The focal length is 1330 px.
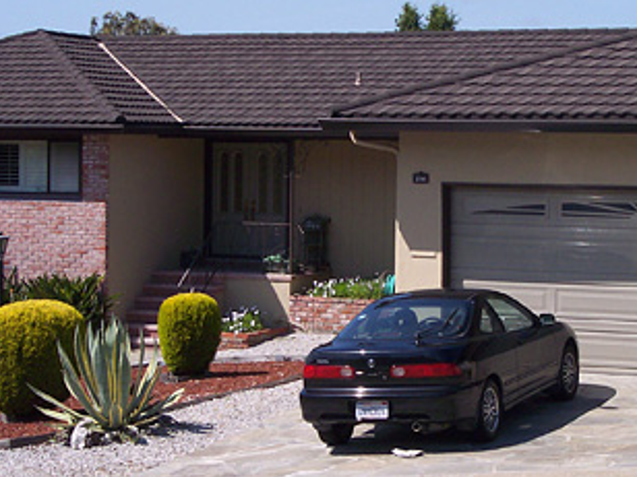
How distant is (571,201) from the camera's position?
16570 millimetres

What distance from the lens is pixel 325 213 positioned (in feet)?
72.4

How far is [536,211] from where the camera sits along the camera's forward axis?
662 inches

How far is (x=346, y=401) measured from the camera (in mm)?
12200

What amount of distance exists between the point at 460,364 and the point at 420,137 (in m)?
5.74

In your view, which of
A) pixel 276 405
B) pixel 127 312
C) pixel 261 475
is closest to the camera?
pixel 261 475

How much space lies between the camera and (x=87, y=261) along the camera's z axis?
2095 cm

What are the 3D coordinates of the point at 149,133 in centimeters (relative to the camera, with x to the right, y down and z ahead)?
(-265, -167, 2116)

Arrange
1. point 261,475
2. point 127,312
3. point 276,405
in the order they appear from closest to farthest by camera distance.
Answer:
point 261,475, point 276,405, point 127,312

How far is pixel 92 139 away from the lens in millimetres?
20915

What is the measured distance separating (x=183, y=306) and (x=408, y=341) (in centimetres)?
488

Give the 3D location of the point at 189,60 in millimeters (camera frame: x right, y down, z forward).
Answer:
(-2361, -3259, 24444)

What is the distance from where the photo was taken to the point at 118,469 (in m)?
12.6

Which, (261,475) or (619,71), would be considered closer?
(261,475)

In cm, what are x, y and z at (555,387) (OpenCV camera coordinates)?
(262, 165, 1458)

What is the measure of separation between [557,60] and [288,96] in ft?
19.9

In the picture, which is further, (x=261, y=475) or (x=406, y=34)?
(x=406, y=34)

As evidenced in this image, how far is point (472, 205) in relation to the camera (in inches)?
676

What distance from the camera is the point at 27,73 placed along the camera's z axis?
23.0m

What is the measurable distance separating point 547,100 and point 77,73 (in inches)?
365

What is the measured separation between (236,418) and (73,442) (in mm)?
1881

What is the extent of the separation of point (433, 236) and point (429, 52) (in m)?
6.80

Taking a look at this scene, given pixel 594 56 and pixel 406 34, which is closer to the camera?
pixel 594 56
